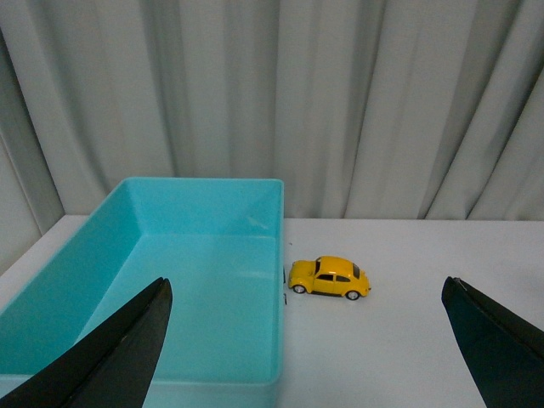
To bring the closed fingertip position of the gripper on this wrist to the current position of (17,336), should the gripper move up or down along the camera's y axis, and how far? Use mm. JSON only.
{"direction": "down", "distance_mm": 91}

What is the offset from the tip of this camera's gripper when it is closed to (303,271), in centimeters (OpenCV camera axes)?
(3.2, 6.1, 34.6)

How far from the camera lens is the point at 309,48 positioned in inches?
17.52

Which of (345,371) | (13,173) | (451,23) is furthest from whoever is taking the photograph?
(13,173)

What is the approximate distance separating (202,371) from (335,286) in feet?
0.615

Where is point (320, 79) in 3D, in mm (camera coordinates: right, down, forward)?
(68, -180, 471)

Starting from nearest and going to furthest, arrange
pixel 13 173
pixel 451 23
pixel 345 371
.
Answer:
pixel 345 371, pixel 451 23, pixel 13 173

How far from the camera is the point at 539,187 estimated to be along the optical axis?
564mm

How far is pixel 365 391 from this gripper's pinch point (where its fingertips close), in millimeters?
303

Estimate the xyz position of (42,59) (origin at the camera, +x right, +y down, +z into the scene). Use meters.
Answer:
(-0.312, -0.204, 0.456)

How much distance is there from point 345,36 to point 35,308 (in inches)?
18.48

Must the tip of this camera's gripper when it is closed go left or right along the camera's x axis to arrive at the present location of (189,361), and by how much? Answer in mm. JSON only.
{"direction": "left", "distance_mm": 96}

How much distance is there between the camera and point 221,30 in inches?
17.17

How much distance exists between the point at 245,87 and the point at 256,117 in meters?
0.046

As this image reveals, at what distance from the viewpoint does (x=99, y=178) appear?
577mm

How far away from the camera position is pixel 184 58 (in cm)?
45.8

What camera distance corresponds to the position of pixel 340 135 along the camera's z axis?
1.707 feet

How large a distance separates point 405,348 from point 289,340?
13.2cm

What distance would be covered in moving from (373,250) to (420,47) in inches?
11.56

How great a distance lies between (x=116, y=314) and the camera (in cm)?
8.0

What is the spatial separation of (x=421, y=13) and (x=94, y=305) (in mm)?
540

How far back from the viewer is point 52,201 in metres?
0.585

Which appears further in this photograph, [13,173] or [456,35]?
[13,173]

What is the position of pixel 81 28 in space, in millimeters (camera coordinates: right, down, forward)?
(-255, -241, 449)

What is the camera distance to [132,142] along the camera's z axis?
1.703ft

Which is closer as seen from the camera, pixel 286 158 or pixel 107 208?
pixel 107 208

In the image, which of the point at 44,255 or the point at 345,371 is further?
the point at 44,255
